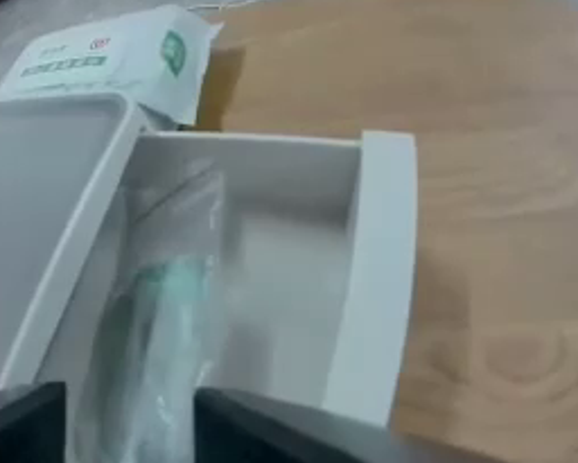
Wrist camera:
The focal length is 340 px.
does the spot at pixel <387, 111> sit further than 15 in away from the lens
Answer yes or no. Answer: No
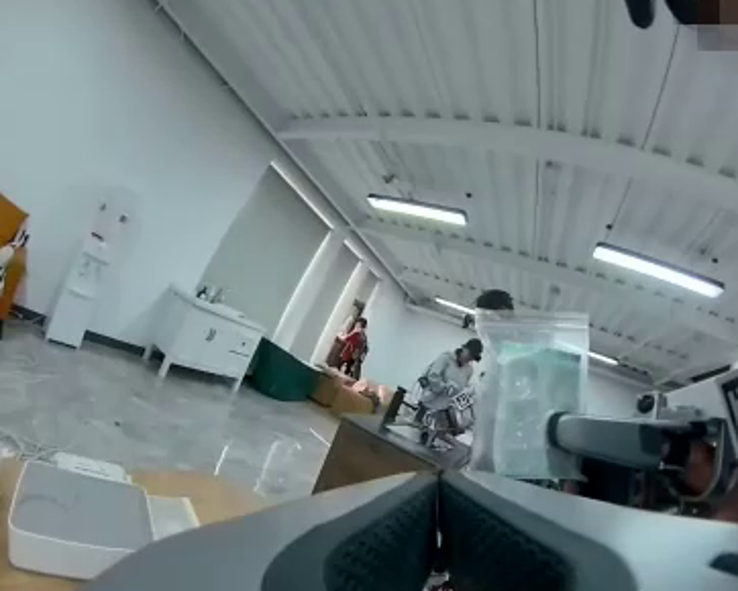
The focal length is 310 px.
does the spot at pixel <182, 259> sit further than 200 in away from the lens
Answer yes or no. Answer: No
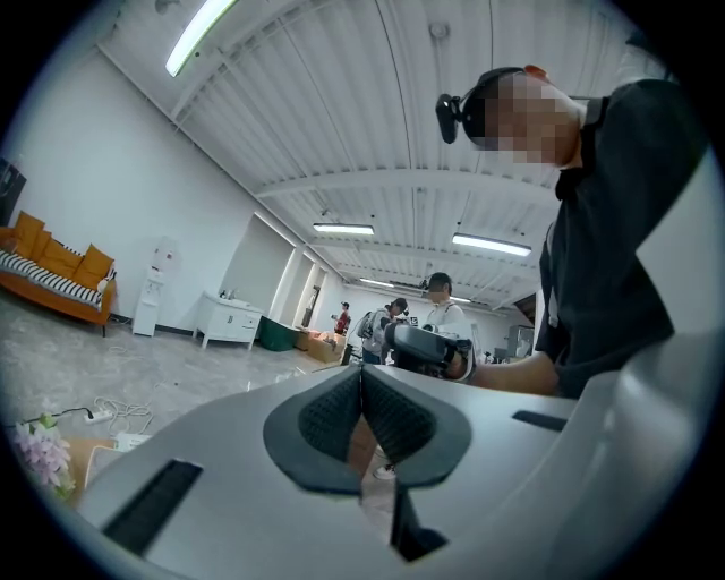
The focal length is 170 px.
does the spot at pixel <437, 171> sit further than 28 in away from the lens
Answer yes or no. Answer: Yes
